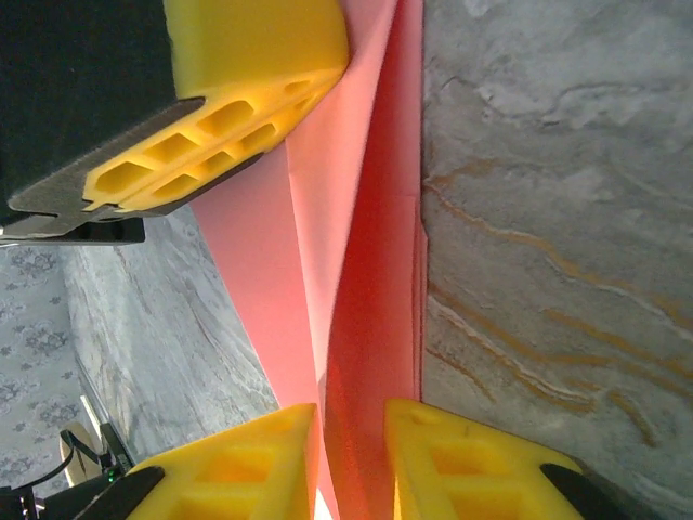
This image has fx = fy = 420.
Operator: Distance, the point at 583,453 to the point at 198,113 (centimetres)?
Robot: The distance of the point at 583,453 from the point at 198,113 is about 9 centimetres.
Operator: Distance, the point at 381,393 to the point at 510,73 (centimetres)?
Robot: The distance of the point at 381,393 from the point at 510,73 is about 7 centimetres.
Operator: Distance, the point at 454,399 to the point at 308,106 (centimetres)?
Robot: The distance of the point at 454,399 from the point at 308,106 is about 7 centimetres.
